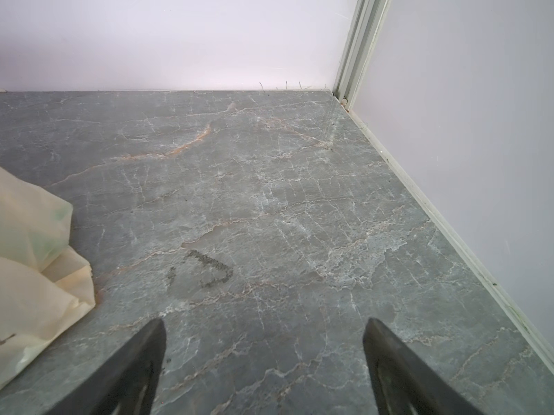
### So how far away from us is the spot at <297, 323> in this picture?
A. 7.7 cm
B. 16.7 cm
B

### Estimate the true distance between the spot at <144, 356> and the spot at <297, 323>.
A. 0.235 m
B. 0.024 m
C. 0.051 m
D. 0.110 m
D

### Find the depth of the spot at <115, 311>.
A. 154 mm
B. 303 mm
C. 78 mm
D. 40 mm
A

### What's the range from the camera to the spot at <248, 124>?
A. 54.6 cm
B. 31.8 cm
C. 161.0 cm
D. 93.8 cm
B

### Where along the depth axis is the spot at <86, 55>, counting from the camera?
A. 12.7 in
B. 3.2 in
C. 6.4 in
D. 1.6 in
A

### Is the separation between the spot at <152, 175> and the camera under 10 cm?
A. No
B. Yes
A

